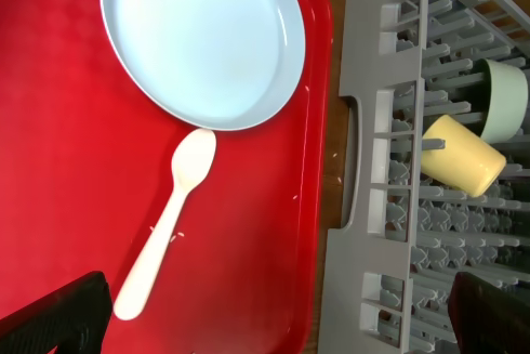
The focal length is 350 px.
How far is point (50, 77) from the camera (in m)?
0.241
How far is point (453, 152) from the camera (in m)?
0.385
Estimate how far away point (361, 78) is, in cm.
38.6
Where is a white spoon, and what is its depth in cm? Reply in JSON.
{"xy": [194, 154], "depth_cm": 29.1}
